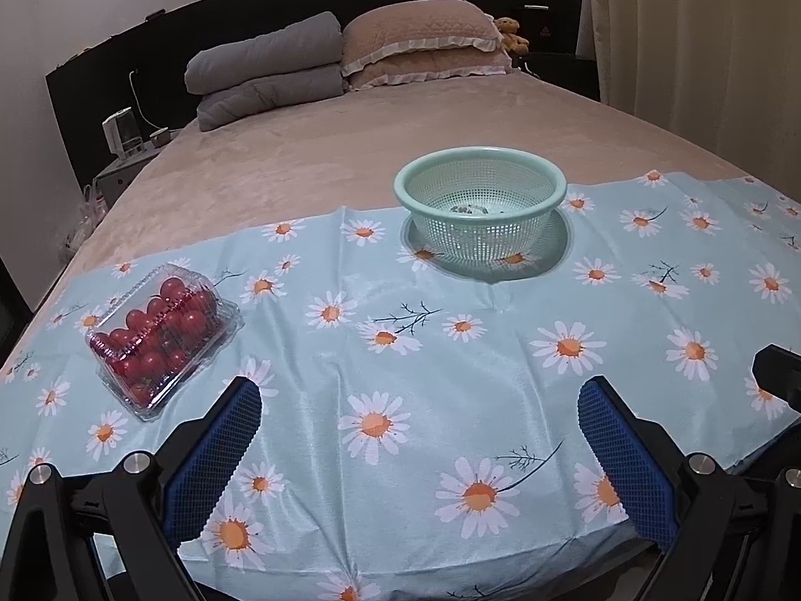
From the lens, the mint-green perforated basket seen at (502, 197) is about 0.56 meters away.
From the lens, the grey quilt seen at (309, 43) is about 1.27 meters away.
From the lens, the pale blue daisy-print cloth seen at (420, 478) is about 0.26 meters away.
The true width of the mint-green perforated basket seen at (502, 197) is 0.17 meters.
